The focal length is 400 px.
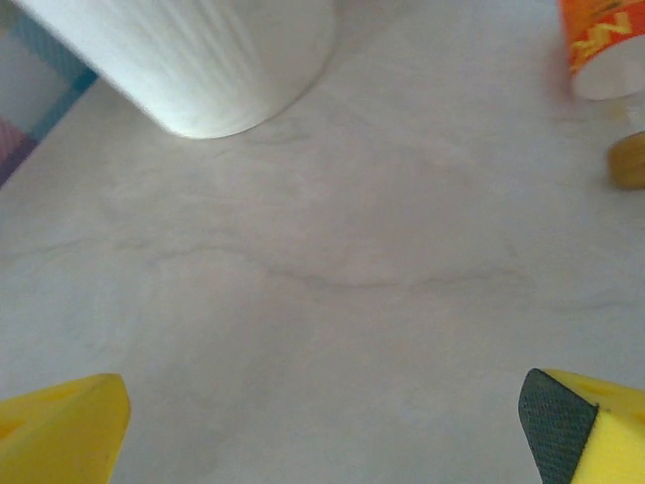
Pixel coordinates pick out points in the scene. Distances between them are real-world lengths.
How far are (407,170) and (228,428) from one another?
223 millimetres

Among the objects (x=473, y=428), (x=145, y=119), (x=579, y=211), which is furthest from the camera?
(x=145, y=119)

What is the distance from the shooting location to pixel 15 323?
368mm

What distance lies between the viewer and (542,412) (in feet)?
0.28

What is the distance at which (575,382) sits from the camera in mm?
81

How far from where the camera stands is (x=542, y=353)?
0.737ft

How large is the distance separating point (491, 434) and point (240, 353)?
0.17 meters

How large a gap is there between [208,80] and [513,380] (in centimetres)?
29.9

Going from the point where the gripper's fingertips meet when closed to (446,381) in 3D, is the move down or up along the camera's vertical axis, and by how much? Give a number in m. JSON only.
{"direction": "down", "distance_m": 0.047}

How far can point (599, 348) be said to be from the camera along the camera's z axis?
21.7 cm

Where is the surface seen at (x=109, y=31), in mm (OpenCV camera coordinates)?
(-141, -143, 265)

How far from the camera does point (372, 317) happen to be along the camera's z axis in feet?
0.87

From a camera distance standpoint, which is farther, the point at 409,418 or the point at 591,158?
the point at 591,158

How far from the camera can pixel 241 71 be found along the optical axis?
31.2 centimetres

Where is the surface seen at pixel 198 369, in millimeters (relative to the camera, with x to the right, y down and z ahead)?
(-88, 93, 289)

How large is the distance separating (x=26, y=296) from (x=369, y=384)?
0.34 meters

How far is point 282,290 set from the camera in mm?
293

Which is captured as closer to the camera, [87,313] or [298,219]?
[298,219]

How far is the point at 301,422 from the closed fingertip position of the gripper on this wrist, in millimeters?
178

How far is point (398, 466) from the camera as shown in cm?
22.5

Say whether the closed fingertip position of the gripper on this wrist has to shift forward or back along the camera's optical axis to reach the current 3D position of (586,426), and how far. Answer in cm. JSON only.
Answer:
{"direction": "back", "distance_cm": 2.1}

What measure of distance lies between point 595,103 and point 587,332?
16.1cm

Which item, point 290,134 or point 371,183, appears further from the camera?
point 290,134

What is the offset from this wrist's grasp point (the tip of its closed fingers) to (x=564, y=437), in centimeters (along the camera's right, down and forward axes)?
(4.8, 0.4, -1.5)

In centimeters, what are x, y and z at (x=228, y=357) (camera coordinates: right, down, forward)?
(-6.5, 8.2, 28.6)

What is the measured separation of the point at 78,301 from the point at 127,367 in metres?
0.09

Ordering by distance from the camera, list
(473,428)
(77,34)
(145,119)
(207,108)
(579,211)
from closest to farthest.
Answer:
(473,428)
(579,211)
(77,34)
(207,108)
(145,119)
